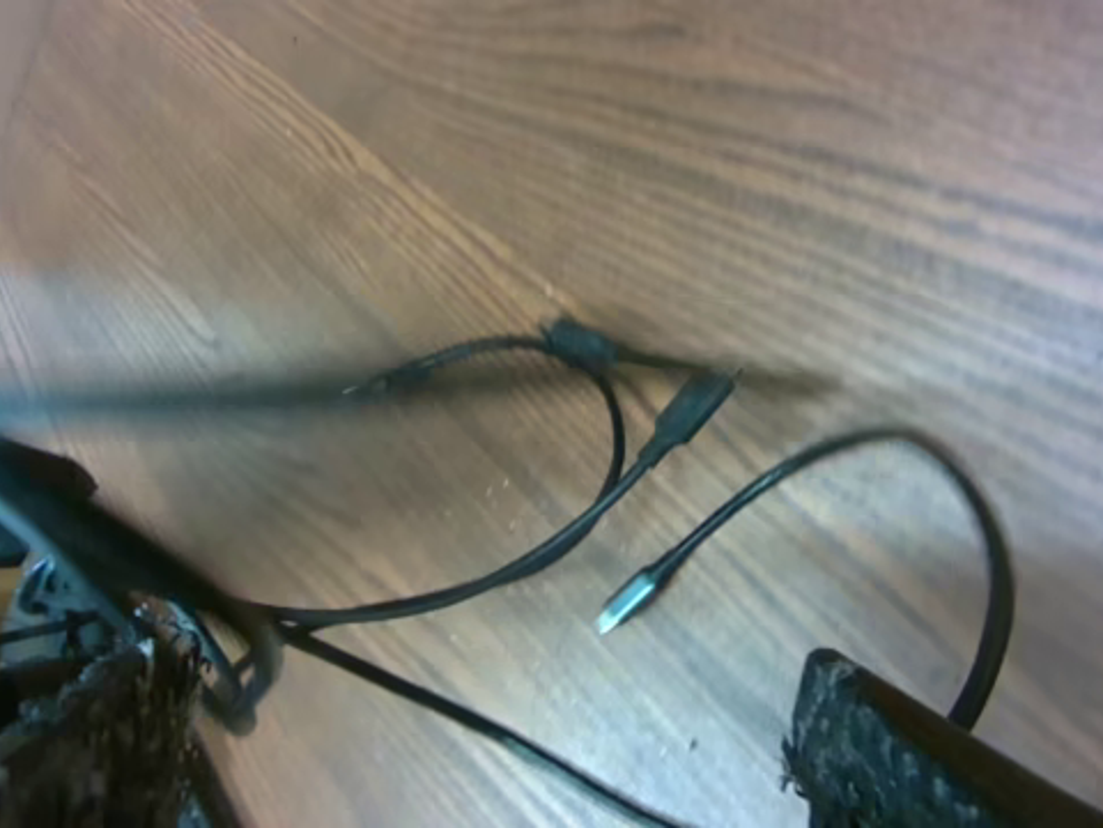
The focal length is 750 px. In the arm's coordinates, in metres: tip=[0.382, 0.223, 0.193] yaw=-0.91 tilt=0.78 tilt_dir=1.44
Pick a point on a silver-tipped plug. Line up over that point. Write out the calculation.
Silver-tipped plug: at (633, 596)
Spot straight below the gripper: (834, 558)
Error right in the picture: about -0.077 m
Error up in the picture: about -0.020 m
Picture right, in the arm's axes = (cos(yaw), sin(yaw)) = (cos(-0.91), sin(-0.91)) = (0.614, -0.790)
Picture up, in the arm's axes = (-sin(yaw), cos(yaw)) = (0.790, 0.614)
Move = error right * picture right + error up * picture up = -0.077 * (0.614, -0.790) + (-0.020) * (0.790, 0.614) = (-0.063, 0.049) m
New position = tip + move = (0.382, 0.223) + (-0.063, 0.049) = (0.319, 0.272) m
Length of the move = sqrt((-0.063)^2 + 0.049^2) = 0.080 m
Lined up before moving (within 0.02 m)? 0.080 >= 0.02, so no
